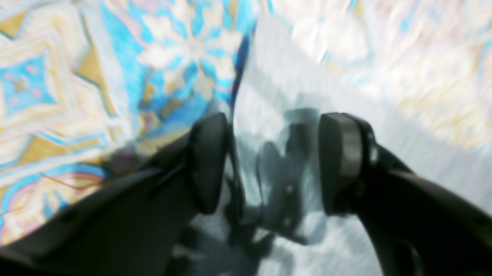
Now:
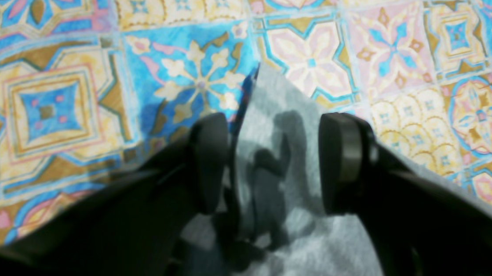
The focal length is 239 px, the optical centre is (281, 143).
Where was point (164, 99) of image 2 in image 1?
[149, 66]
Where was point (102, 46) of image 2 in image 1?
[71, 2]
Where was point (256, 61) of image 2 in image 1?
[256, 16]
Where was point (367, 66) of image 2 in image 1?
[386, 22]
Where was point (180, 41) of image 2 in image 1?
out of view
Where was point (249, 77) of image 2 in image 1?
[248, 37]
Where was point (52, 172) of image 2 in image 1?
[32, 153]
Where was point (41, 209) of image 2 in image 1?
[25, 194]
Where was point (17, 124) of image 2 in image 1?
out of view
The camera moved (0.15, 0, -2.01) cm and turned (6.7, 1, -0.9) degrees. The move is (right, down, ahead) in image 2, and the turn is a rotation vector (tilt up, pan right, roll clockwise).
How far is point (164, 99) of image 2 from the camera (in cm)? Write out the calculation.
Same point in image 1: (149, 66)
Lens distortion: small
With the camera's turn undone = (149, 66) rotated by (-6.7, -1, 0.9) degrees = (149, 93)
Parallax in x = 149 − 164 = -15 px
Pixels from centre = 149 − 281 = -132 px
Depth = (focal length × move right − pixels from centre × move ahead) ÷ parallax = (239 × 0.15 − (-132) × (-2.01)) ÷ (-15) = (35.85 − 265.32) ÷ (-15) = -229.47 ÷ (-15) = 15.3 cm
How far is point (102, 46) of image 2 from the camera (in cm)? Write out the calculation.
Same point in image 1: (71, 2)
Lens distortion: small
With the camera's turn undone = (71, 2) rotated by (-6.7, -1, 0.9) degrees = (78, 33)
Parallax in x = 78 − 102 = -24 px
Pixels from centre = 78 − 281 = -203 px
Depth = (focal length × move right − pixels from centre × move ahead) ÷ parallax = (239 × 0.15 − (-203) × (-2.01)) ÷ (-24) = (35.85 − 408.03) ÷ (-24) = -372.18 ÷ (-24) = 15.5 cm
